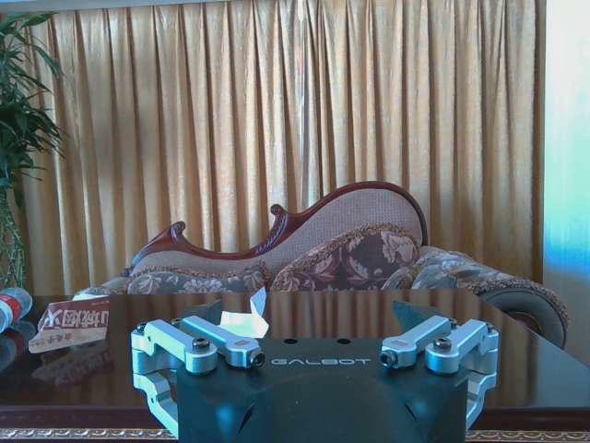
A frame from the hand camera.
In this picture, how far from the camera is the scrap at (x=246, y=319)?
0.60 m or so.

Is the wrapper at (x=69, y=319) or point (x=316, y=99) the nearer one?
The wrapper at (x=69, y=319), I think.

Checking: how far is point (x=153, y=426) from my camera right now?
0.40 m, roughly.

